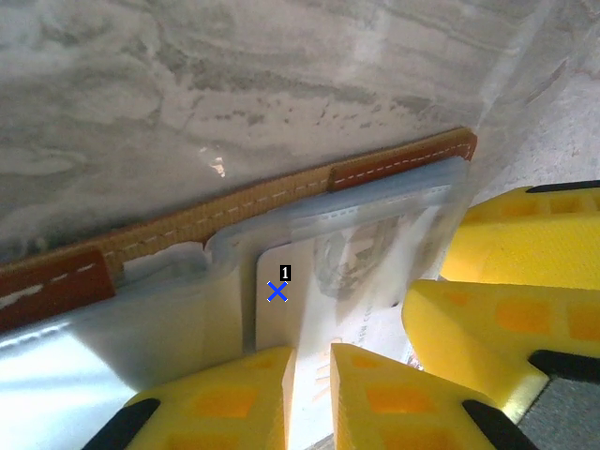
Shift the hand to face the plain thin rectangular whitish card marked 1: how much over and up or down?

0.3 in to the left / 1.1 in up

